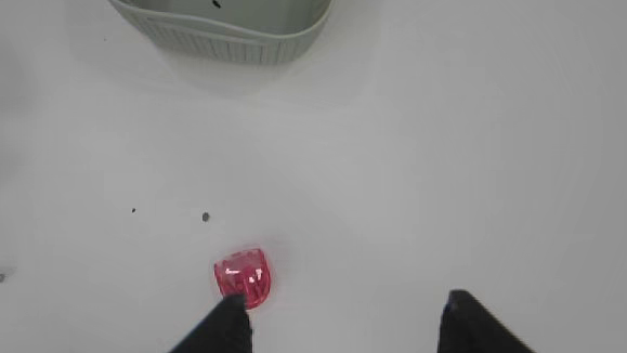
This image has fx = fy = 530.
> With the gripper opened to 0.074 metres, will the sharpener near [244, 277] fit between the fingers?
yes
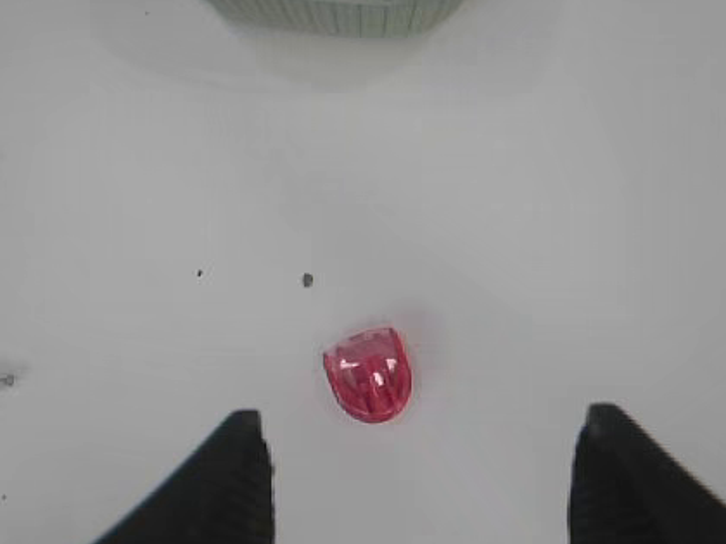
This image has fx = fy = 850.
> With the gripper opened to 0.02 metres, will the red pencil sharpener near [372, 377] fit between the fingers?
no
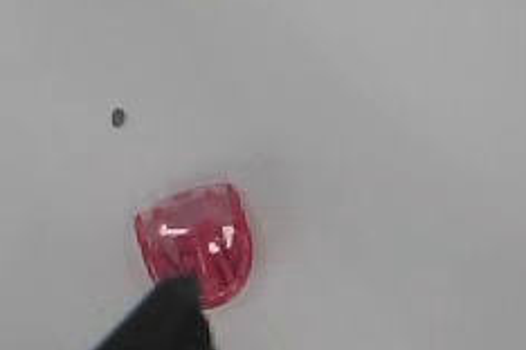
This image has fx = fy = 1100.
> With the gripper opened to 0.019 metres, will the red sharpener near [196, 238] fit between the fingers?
no
